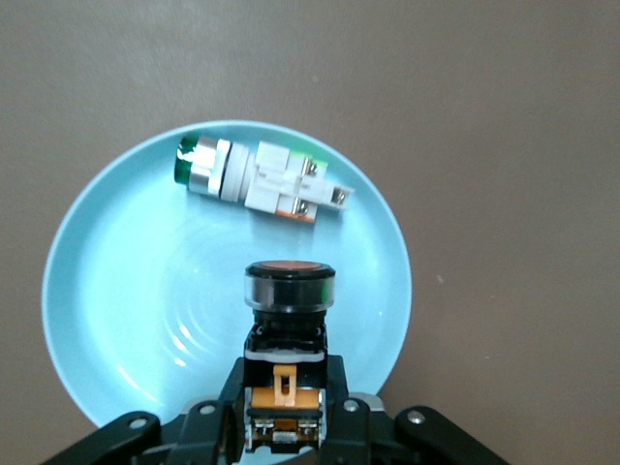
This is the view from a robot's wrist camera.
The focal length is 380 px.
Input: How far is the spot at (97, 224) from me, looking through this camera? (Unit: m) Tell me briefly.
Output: 0.186 meters or so.
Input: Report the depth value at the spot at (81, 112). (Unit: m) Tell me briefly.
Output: Somewhere near 0.185 meters.
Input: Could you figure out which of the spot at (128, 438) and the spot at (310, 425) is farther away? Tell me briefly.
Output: It's the spot at (310, 425).
